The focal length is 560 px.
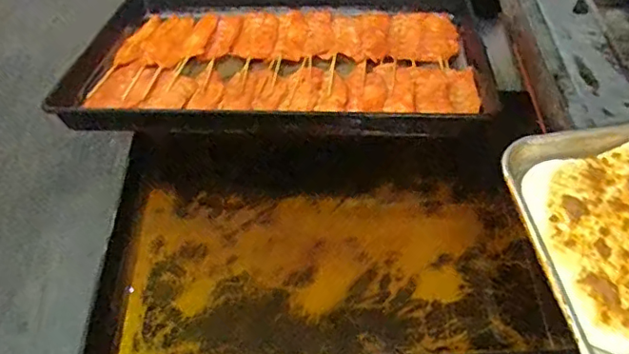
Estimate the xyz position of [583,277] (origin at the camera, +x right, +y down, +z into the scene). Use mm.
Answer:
(208, 78, 429)

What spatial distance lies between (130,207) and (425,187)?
0.397 metres

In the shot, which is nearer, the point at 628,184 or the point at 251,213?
the point at 628,184

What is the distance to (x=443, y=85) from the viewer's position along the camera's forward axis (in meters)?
0.829

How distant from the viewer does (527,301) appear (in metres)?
0.640

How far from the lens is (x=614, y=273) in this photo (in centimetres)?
43.1

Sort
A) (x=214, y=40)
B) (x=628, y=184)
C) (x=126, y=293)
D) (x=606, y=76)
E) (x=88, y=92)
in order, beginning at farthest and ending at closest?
(x=214, y=40), (x=88, y=92), (x=126, y=293), (x=606, y=76), (x=628, y=184)

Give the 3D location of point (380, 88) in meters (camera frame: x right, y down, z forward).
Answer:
(0.096, -0.129, 0.820)

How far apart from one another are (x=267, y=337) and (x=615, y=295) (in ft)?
1.211

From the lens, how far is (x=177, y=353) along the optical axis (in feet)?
2.035

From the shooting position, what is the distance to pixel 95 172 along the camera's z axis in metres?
1.871

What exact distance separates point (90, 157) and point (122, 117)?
1217mm

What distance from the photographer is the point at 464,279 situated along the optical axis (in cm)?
66.7

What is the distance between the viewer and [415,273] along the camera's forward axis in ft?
2.229

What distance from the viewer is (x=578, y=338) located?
38.3cm

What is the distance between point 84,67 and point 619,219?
76.8 cm

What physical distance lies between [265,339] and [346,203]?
0.215m

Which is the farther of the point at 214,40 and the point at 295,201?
the point at 214,40

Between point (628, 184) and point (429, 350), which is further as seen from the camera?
point (429, 350)

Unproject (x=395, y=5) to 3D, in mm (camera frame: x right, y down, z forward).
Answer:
(150, -317, 1039)

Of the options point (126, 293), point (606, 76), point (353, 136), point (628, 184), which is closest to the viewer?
point (628, 184)

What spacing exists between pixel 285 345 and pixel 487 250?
271 mm

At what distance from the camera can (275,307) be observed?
0.661m
